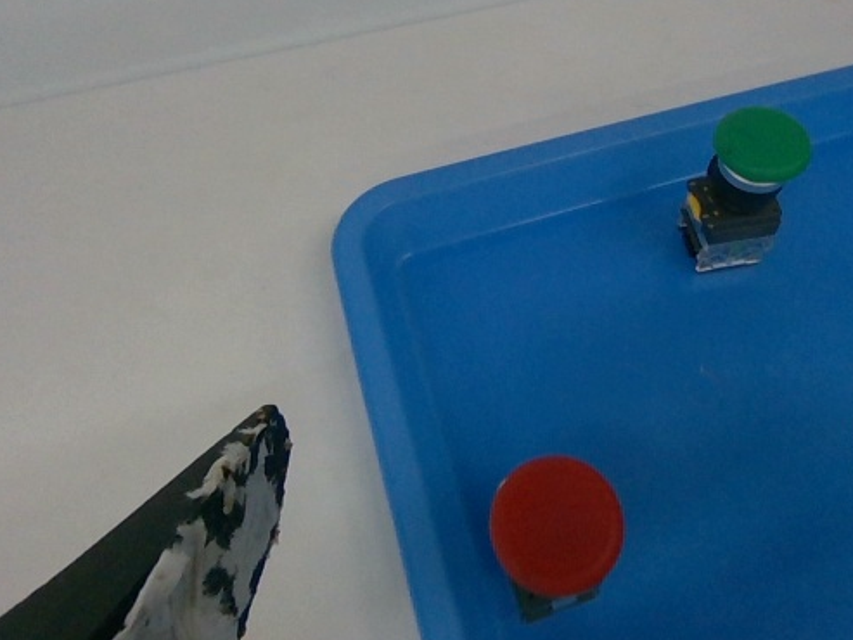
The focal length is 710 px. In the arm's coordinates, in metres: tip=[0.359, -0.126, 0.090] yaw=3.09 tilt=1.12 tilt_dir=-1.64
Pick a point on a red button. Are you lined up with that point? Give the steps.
Red button: at (557, 519)
Spot straight below the gripper: (555, 579)
Offset right in the picture ≈ 0.001 m
Offset up in the picture ≈ 0.016 m
Picture right, in the arm's axes = (cos(yaw), sin(yaw)) = (cos(3.09), sin(3.09)) = (-0.999, 0.052)
Picture up, in the arm's axes = (-sin(yaw), cos(yaw)) = (-0.052, -0.999)
Move = offset right × picture right + offset up × picture up = 0.001 × (-0.999, 0.052) + 0.016 × (-0.052, -0.999) = (-0.002, -0.016) m
Goal = tip + move = (0.359, -0.126) + (-0.002, -0.016) = (0.357, -0.142) m
Distance to move = √((-0.002)² + (-0.016)²) = 0.016 m
Lined up (within 0.02 m)? 0.016 < 0.02, so yes
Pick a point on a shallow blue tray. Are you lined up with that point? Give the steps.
Shallow blue tray: at (530, 308)
Spot straight below the gripper: (555, 579)
Offset right in the picture ≈ -0.004 m
Offset up in the picture ≈ 0.129 m
Picture right, in the arm's axes = (cos(yaw), sin(yaw)) = (cos(3.09), sin(3.09)) = (-0.999, 0.052)
Picture up, in the arm's axes = (-sin(yaw), cos(yaw)) = (-0.052, -0.999)
Move = offset right × picture right + offset up × picture up = -0.004 × (-0.999, 0.052) + 0.129 × (-0.052, -0.999) = (-0.003, -0.129) m
Goal = tip + move = (0.359, -0.126) + (-0.003, -0.129) = (0.356, -0.255) m
Distance to move = √((-0.003)² + (-0.129)²) = 0.129 m
Lined up (within 0.02 m)? 0.129 ≥ 0.02, so no
